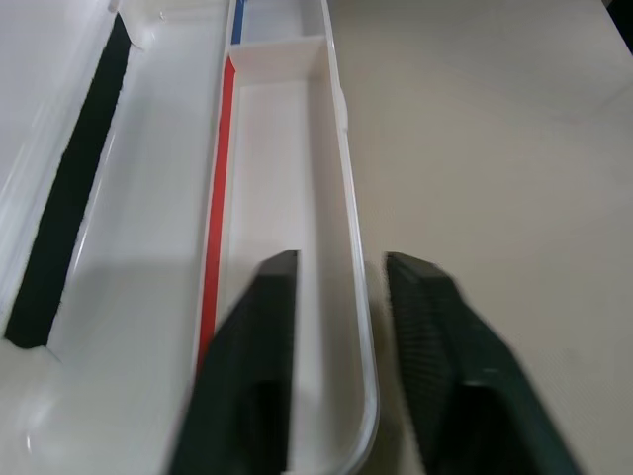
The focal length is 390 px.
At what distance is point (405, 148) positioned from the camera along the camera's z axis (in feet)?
0.45

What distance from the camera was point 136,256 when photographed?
12.0cm

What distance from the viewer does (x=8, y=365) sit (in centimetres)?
9.4

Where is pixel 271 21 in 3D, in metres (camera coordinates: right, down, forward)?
(-0.021, -0.100, 0.178)

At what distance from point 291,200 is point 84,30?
0.10 m

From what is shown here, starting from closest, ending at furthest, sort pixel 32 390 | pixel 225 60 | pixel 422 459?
pixel 422 459, pixel 32 390, pixel 225 60

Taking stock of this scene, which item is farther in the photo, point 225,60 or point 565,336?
point 225,60

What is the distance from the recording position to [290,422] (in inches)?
2.97

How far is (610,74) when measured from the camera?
5.87 inches

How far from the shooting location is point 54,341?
0.11 m

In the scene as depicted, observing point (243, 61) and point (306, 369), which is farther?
point (243, 61)

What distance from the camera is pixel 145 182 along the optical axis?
0.14m

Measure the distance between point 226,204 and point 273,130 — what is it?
37mm

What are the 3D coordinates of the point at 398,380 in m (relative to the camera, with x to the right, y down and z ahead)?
(0.020, 0.034, 0.093)

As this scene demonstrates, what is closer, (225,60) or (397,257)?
(397,257)

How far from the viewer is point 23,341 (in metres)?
0.10

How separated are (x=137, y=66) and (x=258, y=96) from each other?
0.06 m

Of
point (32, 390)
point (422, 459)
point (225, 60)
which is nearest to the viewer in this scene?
point (422, 459)

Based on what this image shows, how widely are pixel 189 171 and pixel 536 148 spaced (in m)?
0.12

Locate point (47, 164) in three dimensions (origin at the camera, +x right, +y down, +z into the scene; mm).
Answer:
(-78, -22, 113)

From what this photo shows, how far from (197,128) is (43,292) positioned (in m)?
0.08

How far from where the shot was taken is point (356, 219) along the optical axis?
11.2 cm

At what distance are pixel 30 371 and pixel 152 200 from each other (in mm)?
60
